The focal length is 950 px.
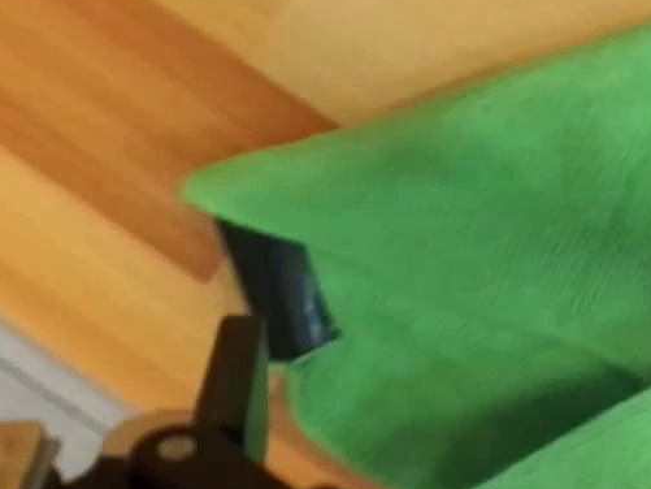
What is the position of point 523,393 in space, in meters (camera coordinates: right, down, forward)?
(0.048, 0.036, 0.227)

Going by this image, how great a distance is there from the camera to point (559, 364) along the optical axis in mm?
222

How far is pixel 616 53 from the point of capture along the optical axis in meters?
0.193

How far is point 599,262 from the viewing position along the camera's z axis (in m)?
0.209

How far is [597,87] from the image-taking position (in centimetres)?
19.6

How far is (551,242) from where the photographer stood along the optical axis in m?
0.210

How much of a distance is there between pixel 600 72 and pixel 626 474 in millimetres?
94

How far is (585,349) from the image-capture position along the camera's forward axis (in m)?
0.218

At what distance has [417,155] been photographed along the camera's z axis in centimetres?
20.9

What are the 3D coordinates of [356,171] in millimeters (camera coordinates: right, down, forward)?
(7, -16, 213)

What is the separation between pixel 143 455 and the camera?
11.3 centimetres

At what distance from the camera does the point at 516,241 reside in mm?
212

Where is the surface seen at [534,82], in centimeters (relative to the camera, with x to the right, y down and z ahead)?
(4.4, -3.4, 19.8)

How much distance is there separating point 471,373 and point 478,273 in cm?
2.9
